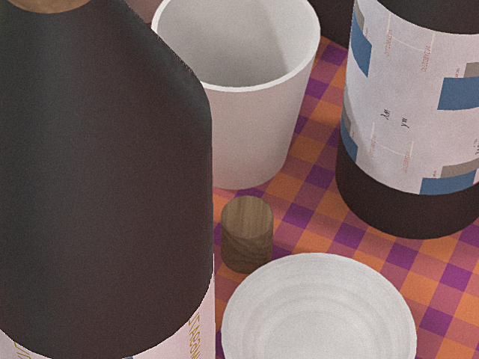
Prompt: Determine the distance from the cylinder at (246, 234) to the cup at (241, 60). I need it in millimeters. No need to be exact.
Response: 117

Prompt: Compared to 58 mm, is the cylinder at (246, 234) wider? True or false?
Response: False

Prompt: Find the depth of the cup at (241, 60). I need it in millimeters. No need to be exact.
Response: 664

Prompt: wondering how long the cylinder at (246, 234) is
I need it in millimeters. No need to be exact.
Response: 41

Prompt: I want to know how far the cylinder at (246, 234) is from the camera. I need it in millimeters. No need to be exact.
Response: 594

